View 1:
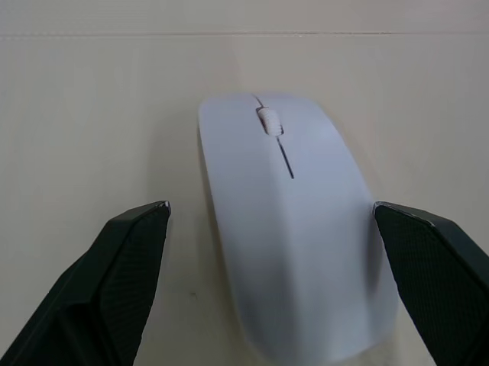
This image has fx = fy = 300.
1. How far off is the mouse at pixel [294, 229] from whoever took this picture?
The camera is 0.085 meters from the mouse at pixel [294, 229].
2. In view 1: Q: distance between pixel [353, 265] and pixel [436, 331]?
About 0.025 meters apart.
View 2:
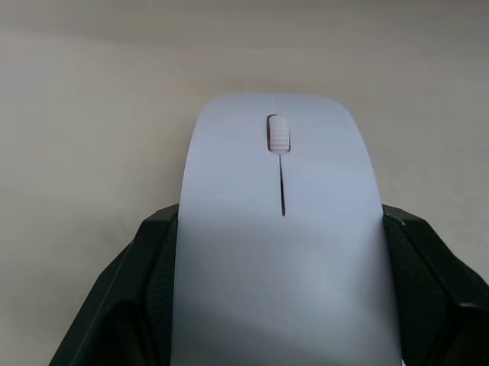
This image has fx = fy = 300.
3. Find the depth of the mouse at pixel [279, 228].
It's 0.079 meters away.
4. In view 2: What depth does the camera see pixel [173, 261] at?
0.076 meters from the camera.
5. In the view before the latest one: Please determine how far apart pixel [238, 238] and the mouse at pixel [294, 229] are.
It comes to 0.016 meters.
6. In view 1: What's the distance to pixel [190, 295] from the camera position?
That's 0.093 meters.
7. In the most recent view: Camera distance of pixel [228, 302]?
Roughly 0.072 meters from the viewpoint.
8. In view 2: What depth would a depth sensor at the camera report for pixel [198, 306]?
It's 0.072 meters away.
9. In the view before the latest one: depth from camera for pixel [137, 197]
It's about 0.123 meters away.
